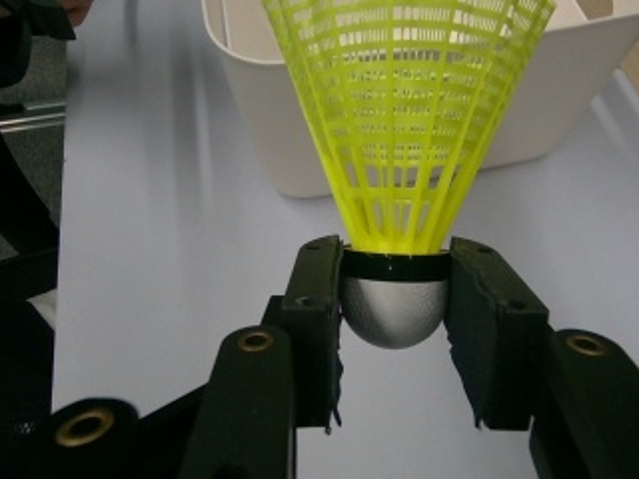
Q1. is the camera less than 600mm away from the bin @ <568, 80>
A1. Yes

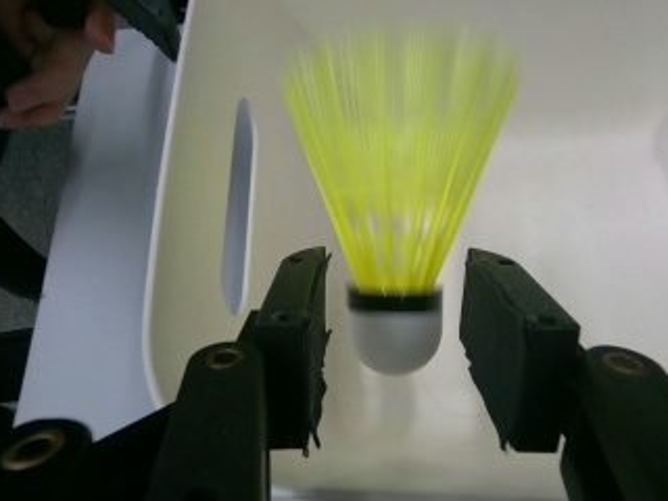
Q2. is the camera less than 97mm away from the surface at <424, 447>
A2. No

